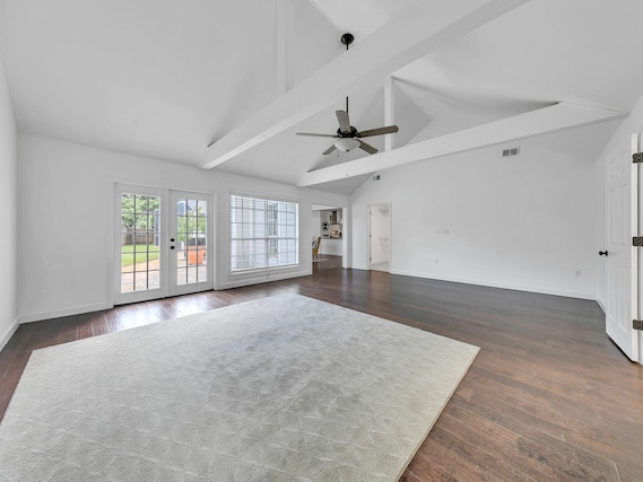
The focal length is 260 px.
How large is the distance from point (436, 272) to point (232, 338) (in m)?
5.09

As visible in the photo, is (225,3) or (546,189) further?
(546,189)

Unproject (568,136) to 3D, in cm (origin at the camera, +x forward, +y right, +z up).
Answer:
(372, 373, 158)

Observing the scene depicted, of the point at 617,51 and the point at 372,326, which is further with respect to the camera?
the point at 372,326

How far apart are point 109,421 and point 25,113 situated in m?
3.83

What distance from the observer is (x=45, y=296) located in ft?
12.4

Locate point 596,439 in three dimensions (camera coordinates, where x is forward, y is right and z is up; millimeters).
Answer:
(1386, 1551, -1120)

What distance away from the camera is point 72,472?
1.33 metres

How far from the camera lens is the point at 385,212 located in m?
9.82

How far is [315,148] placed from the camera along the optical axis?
19.0ft

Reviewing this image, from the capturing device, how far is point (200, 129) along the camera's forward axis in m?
4.19

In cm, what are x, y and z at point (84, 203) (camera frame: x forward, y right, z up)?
(402, -344, 55)

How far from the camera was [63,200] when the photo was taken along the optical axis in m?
3.87

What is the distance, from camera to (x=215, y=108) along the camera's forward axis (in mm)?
3945

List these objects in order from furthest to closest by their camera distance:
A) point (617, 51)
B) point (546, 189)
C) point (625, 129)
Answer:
1. point (546, 189)
2. point (625, 129)
3. point (617, 51)

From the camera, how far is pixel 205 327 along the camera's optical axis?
326 centimetres

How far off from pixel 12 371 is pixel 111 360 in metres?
0.70

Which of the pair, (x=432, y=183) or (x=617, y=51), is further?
(x=432, y=183)

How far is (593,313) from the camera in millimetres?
3529

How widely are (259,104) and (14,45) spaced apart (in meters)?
2.46

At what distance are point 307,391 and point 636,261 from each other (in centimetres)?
305

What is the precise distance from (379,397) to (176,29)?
13.1 feet

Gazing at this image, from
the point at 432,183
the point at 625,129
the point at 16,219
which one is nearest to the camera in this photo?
the point at 625,129
